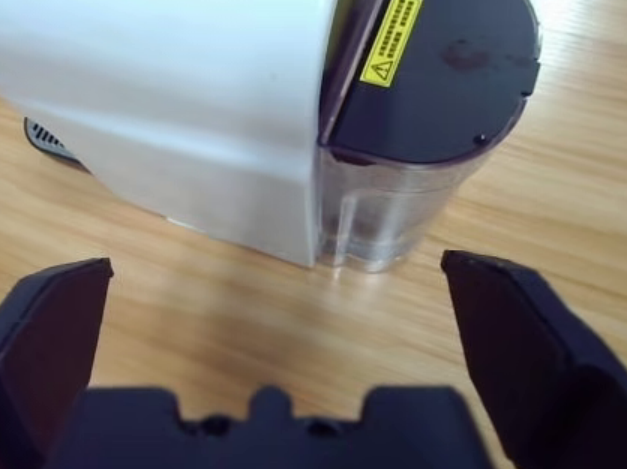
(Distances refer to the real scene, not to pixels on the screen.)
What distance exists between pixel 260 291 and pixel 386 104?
7.40 inches

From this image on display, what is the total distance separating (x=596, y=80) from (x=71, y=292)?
1.410ft

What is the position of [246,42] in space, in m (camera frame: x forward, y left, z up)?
(0.157, 0.023, 0.064)

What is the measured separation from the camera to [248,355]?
1.040ft

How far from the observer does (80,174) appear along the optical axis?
1.222 feet

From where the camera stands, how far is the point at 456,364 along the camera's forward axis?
1.031ft

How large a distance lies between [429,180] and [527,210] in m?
0.200

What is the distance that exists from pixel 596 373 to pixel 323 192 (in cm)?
16.1

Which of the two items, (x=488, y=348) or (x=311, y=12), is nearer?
(x=488, y=348)

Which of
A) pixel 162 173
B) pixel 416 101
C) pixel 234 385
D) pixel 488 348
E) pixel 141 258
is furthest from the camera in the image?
pixel 141 258

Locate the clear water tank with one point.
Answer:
(422, 128)

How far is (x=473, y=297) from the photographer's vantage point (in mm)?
110

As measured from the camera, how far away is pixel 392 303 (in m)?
0.330

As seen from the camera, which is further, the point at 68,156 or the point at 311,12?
the point at 68,156

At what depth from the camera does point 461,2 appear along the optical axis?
202 millimetres

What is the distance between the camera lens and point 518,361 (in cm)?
9.0

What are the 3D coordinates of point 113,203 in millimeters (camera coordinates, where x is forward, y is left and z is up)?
(363, 167, 27)

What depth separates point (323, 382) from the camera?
0.309m
